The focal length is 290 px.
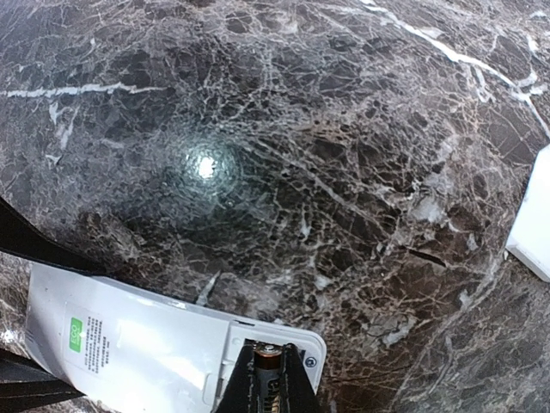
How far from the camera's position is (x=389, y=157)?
0.113m

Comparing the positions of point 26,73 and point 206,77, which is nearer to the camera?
point 206,77

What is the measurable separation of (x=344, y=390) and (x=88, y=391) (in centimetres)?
10.9

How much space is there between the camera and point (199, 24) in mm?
142

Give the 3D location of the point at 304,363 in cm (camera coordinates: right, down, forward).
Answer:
(1.4, 5.6, 9.6)

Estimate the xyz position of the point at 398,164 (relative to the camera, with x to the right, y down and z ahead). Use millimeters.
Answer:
(54, -17, 112)

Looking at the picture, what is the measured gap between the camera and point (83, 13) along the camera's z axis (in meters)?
0.170

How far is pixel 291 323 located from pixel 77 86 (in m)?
0.184

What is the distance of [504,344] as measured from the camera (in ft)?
0.294

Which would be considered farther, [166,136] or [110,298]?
[166,136]

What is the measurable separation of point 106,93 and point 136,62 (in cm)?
2.5

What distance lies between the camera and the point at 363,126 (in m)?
0.117

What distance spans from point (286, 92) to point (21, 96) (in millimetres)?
209

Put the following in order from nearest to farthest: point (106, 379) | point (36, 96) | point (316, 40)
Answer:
1. point (106, 379)
2. point (316, 40)
3. point (36, 96)

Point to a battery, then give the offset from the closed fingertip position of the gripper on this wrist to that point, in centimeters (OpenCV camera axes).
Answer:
(268, 351), offset (0.0, -0.5, -0.5)

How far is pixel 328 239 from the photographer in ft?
0.365

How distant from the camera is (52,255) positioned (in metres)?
0.093

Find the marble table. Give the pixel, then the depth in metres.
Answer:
[259,129], 0.124 metres

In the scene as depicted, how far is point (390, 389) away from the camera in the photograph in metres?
0.096
